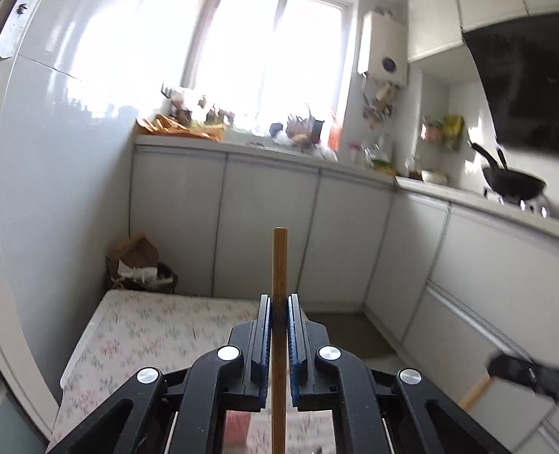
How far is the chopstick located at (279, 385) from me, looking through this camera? Estimated at 10.5 centimeters.
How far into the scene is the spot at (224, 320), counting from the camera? Depth: 61.7 centimeters.
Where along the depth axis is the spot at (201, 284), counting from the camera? Close to 109.7 centimeters.
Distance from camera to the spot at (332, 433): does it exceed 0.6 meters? no
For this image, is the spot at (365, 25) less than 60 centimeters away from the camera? no
